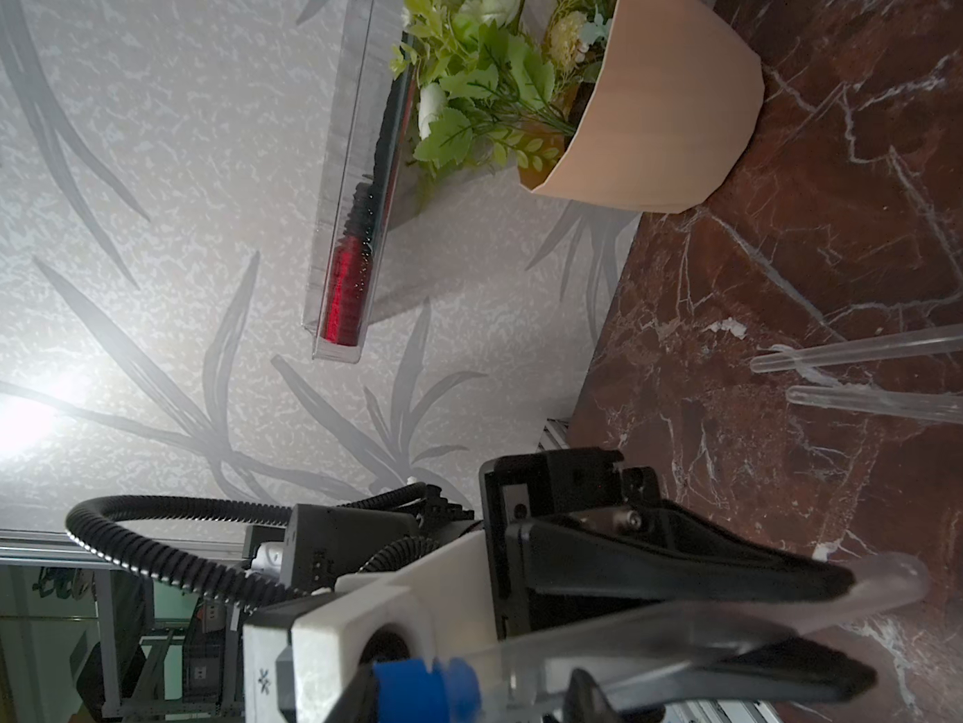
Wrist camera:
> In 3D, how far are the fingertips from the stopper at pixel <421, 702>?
15 mm
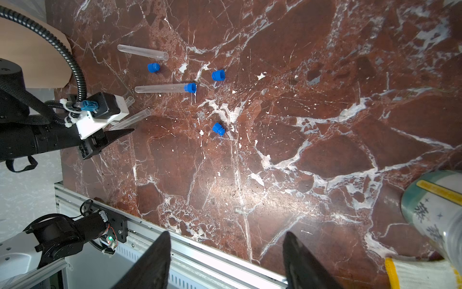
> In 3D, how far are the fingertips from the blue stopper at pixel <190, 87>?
263 mm
